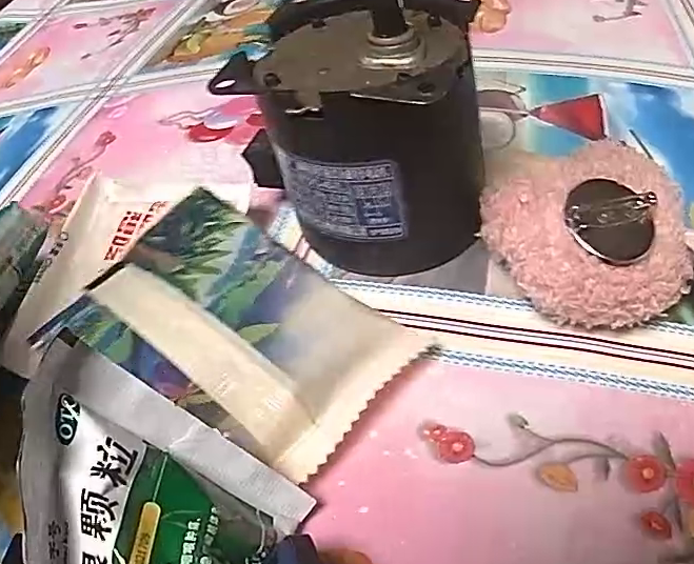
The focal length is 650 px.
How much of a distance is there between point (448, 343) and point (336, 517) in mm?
52

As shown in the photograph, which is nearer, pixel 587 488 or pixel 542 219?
pixel 587 488

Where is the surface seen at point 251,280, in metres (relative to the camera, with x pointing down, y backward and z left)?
(0.000, -0.162, 0.024)

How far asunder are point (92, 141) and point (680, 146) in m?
0.242

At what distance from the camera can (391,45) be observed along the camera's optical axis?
151mm

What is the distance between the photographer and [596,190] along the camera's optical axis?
0.149 m

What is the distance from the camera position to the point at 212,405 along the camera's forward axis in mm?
139

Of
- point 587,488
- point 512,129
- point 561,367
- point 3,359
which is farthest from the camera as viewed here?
point 512,129

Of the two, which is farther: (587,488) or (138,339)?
(138,339)

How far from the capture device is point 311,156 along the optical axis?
0.508ft

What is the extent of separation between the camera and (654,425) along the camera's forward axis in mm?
133

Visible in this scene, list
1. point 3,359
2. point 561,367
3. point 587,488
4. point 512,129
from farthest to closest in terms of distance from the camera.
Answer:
point 512,129 → point 3,359 → point 561,367 → point 587,488

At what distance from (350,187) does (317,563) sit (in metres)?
0.089

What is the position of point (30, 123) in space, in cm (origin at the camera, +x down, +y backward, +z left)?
(-9.1, -31.5, 16.5)

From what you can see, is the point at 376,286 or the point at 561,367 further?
the point at 376,286

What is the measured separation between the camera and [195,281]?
0.161 metres

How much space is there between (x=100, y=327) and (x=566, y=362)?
114mm

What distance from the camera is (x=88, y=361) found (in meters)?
0.106

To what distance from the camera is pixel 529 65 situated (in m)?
0.250

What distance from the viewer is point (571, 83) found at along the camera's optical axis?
23.7cm

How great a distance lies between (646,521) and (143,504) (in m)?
0.100

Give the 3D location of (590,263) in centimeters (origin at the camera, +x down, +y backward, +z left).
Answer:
(-0.6, -14.2, -5.6)

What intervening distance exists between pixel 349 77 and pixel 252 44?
18.5 cm
